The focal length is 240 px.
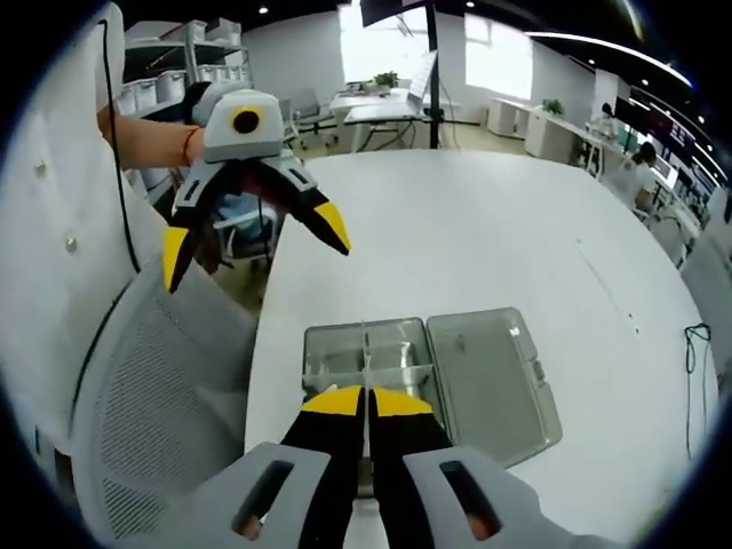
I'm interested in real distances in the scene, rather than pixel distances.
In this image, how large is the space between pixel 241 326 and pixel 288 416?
12.9cm

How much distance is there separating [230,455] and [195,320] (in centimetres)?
15.6

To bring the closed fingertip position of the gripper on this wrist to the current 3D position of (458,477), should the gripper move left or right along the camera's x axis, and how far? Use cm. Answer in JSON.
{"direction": "right", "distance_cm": 2.1}

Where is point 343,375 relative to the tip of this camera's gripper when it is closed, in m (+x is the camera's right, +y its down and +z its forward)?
(-0.023, 0.018, 0.067)

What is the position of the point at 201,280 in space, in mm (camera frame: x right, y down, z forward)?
(-191, 0, 234)

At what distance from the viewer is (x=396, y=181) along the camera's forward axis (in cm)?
52.5

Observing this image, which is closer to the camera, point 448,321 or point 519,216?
point 448,321

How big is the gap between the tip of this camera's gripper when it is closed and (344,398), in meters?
0.034

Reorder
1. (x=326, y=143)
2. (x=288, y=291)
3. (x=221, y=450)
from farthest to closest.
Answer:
(x=326, y=143)
(x=288, y=291)
(x=221, y=450)

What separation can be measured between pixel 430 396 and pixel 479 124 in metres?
5.271

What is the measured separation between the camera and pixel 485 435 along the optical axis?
0.532 ft

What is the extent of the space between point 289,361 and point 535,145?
4.050 metres

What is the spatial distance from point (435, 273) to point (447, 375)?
0.158 meters

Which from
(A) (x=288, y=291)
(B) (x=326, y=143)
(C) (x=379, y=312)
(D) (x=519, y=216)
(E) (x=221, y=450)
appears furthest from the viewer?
(B) (x=326, y=143)

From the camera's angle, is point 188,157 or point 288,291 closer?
point 188,157

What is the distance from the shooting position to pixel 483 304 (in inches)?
11.26

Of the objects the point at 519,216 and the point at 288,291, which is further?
the point at 519,216

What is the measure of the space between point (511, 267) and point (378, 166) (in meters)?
0.434

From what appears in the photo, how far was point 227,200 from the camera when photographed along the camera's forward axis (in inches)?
34.45

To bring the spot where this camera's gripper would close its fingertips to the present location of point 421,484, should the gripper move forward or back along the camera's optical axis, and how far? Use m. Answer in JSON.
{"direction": "back", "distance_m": 0.082}

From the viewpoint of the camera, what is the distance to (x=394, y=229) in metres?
0.401

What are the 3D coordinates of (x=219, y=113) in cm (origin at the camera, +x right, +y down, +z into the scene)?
(-12.0, -13.6, 13.5)

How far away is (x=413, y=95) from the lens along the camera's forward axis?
708 mm

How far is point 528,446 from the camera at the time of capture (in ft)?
0.472

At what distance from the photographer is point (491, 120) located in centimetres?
336.6

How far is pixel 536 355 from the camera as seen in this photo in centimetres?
19.9

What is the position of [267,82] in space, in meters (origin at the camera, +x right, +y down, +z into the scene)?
(-1.614, -3.203, 2.699)
